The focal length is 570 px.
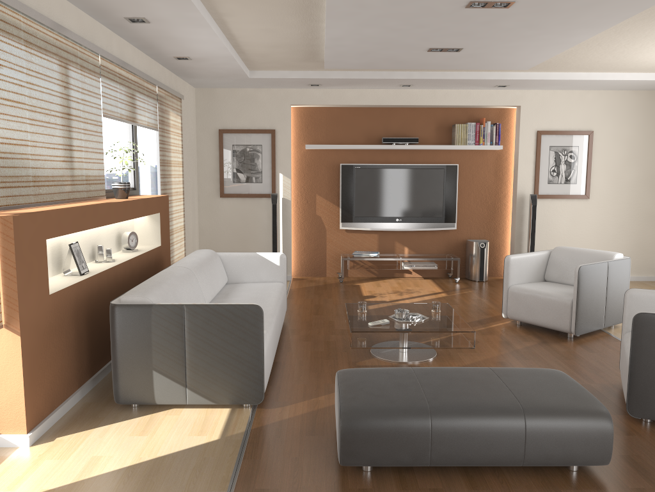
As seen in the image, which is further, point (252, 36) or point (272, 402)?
point (252, 36)

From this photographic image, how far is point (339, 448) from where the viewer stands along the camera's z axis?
2.63 metres

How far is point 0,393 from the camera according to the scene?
115 inches

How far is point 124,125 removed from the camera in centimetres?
542

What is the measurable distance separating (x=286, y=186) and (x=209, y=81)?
163 cm

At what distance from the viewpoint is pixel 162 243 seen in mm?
5488

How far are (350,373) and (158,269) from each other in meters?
2.88

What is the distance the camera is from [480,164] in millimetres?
7725

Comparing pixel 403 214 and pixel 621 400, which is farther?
pixel 403 214

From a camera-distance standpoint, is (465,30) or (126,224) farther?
(126,224)

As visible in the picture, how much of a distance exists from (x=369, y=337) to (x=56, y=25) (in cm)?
295

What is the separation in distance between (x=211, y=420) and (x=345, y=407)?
1.00 metres

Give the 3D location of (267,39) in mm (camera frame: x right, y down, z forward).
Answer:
(-534, -1822, 5011)

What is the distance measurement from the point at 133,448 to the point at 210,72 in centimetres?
440

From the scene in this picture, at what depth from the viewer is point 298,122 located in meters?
7.63

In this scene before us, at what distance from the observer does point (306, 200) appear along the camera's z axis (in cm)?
776

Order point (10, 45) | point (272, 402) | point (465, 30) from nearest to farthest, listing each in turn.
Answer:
point (10, 45)
point (272, 402)
point (465, 30)

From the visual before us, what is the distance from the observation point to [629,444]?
2999 millimetres

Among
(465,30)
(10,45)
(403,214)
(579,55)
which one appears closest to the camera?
(10,45)

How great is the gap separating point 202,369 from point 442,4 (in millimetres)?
2754

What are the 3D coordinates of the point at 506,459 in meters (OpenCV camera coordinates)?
(0.83, 0.99, 2.63)

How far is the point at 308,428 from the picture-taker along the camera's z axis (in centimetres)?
318

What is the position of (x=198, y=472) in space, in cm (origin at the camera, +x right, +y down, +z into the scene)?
(-61, 108, 271)
